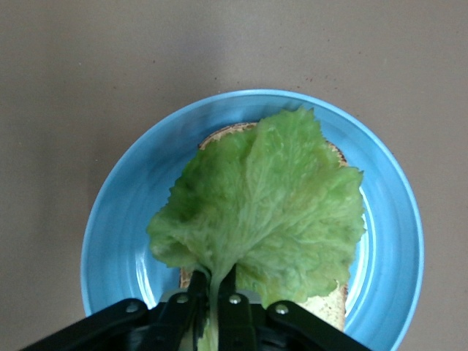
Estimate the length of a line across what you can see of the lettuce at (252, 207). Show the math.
True size ≈ 9.8 cm
Edge pixels: (205, 147), (321, 294)
Apparent size = √((321 − 205)² + (294 − 147)²) = 187 px
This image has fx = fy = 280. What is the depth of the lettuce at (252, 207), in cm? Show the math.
Distance from the camera = focal length × true size / apparent size = 280 × 9.8 / 187 = 14.7 cm
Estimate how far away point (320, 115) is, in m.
0.168
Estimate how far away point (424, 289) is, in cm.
20.8
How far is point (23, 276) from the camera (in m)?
0.168
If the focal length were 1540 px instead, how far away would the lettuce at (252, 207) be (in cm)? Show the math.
Distance from the camera = focal length × true size / apparent size = 1540 × 9.8 / 187 = 80.7 cm
